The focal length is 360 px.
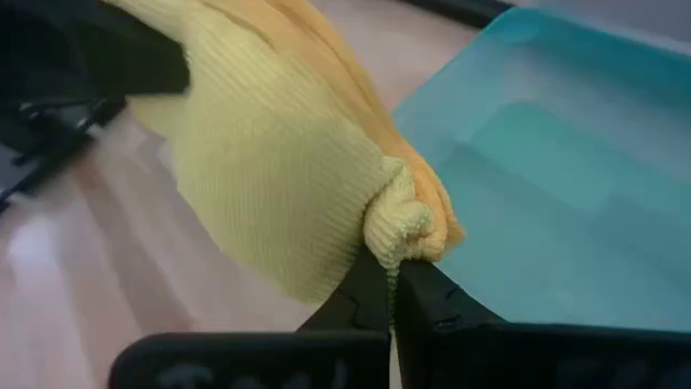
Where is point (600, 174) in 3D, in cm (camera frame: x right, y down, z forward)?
(15.2, -1.2, 21.2)

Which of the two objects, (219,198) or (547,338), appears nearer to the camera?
(547,338)

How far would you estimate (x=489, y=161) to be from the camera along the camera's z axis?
23.7cm

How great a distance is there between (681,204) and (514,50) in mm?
126

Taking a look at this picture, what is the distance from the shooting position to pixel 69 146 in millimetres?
392

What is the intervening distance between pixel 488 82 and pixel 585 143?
0.072 meters

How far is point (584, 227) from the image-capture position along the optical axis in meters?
0.201

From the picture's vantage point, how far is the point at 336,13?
367mm

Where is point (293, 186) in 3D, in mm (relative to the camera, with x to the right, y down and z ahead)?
(-16, -2, 109)

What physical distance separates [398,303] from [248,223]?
2.31 inches

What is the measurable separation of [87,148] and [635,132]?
19.71 inches

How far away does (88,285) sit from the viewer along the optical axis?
29.8 centimetres

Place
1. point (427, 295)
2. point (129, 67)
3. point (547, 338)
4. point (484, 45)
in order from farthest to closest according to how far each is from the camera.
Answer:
point (484, 45)
point (129, 67)
point (427, 295)
point (547, 338)

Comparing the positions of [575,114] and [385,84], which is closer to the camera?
[575,114]

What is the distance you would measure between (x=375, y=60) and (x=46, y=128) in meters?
0.361

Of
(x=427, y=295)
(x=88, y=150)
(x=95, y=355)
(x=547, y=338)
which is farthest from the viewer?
(x=88, y=150)

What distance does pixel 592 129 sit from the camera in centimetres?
22.6

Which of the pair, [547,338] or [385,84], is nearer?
[547,338]

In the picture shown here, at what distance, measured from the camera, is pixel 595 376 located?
35 millimetres

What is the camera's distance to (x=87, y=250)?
31.9cm

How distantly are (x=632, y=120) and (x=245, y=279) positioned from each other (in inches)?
10.78

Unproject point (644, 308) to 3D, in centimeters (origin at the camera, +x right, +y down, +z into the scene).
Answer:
(14.8, 5.6, 17.5)

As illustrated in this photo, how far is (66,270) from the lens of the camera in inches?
12.43
